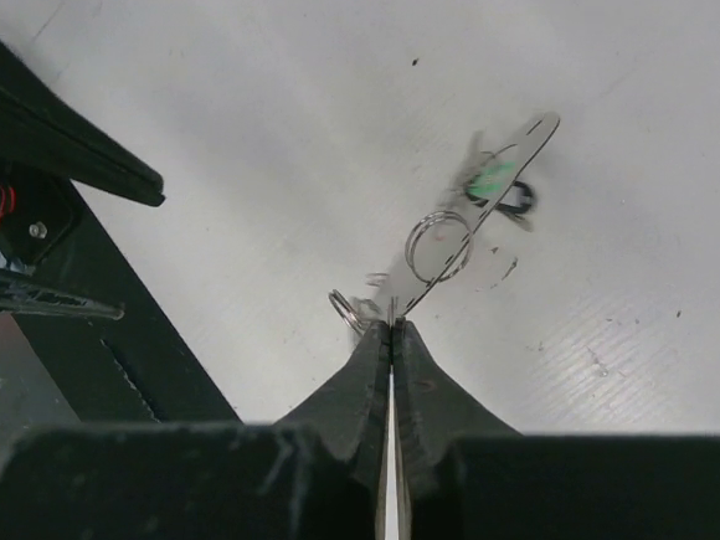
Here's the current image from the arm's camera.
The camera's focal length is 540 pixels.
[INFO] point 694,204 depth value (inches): 12.5
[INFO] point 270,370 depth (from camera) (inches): 16.4
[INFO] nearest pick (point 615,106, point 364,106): point 615,106
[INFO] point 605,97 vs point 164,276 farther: point 164,276
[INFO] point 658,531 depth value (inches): 1.1
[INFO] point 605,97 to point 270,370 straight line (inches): 12.0
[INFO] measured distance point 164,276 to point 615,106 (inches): 14.0
